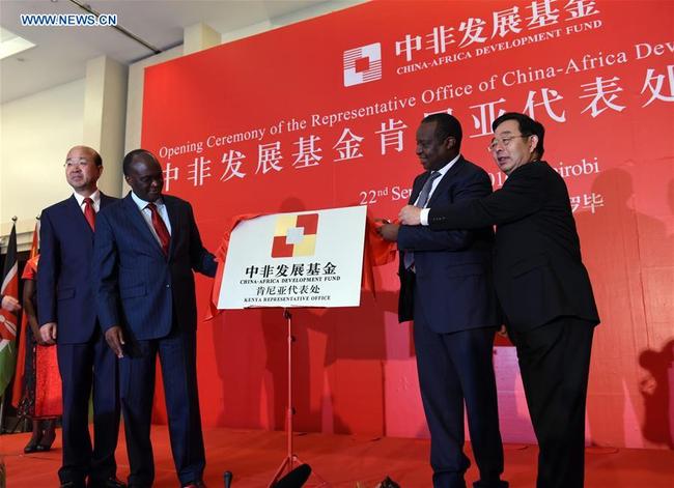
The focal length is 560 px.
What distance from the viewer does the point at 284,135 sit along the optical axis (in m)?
3.93

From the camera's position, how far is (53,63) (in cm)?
562

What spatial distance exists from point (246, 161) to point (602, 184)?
2.35 meters

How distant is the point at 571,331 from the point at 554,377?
0.14m

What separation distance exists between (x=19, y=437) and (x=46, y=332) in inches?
88.4

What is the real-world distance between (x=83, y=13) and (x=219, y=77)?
1.61 metres

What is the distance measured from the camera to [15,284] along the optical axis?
445cm

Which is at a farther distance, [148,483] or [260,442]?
[260,442]

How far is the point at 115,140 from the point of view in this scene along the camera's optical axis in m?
5.35

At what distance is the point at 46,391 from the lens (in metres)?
3.38

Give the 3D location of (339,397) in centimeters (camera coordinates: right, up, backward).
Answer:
(2, -96, -349)

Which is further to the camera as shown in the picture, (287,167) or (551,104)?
(287,167)

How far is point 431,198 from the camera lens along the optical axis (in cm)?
196

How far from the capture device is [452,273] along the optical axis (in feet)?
6.12

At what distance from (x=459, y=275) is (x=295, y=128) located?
234 centimetres

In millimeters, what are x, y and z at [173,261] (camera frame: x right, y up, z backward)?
(-661, -71, -2268)

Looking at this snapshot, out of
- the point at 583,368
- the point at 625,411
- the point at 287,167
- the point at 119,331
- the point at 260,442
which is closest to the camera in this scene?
the point at 583,368

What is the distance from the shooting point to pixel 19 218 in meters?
5.93

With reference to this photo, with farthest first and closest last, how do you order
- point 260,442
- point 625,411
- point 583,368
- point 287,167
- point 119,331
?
point 287,167 → point 260,442 → point 625,411 → point 119,331 → point 583,368

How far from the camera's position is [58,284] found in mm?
2377

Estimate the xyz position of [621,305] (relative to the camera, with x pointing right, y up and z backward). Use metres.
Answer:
(1.46, -0.31, -2.87)

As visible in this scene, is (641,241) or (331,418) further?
(331,418)

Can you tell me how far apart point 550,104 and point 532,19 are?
540 millimetres
